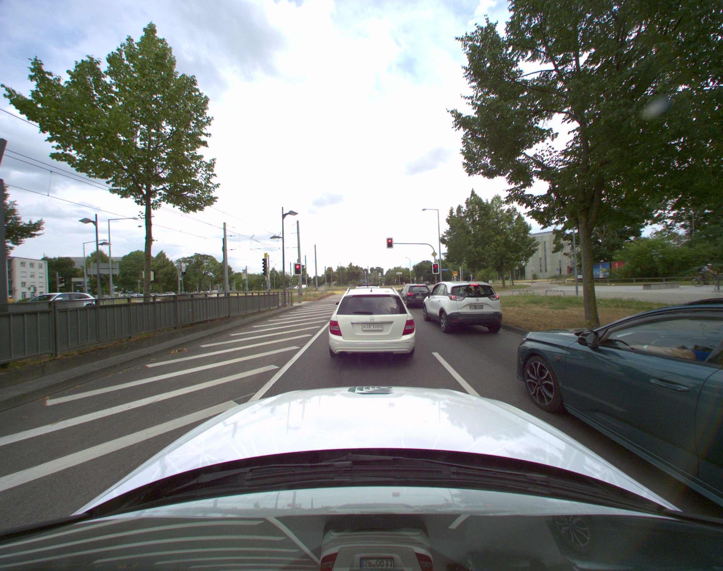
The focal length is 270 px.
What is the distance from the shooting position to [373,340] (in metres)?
4.82

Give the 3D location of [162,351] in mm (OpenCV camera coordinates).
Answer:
(-4515, 1481, 5987)

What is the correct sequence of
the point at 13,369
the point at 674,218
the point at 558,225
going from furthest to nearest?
the point at 674,218 → the point at 558,225 → the point at 13,369

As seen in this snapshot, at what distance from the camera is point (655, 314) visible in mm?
2189

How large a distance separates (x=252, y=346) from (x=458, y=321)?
18.4 feet

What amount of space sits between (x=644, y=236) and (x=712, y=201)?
157 ft

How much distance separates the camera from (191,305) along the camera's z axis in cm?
813

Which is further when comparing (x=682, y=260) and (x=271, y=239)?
(x=682, y=260)

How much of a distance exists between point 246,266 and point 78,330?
3174 centimetres

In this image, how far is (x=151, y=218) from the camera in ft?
23.7

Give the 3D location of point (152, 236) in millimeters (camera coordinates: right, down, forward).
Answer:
(-5772, -1262, 7287)

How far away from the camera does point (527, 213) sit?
8.93 m

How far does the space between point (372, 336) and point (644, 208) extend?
7.91 meters

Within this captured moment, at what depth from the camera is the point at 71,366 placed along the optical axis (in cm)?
468

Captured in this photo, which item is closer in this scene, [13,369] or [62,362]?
[13,369]

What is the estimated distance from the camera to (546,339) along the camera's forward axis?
3203 mm

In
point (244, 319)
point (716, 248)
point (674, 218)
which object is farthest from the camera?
point (674, 218)

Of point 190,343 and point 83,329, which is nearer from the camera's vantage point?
point 83,329

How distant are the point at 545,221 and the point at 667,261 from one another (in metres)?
43.3

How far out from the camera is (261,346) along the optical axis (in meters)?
6.80

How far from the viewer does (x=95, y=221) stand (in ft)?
58.5

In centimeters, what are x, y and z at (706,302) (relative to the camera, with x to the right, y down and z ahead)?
(243, 13, 194)

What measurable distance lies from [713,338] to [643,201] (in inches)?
377
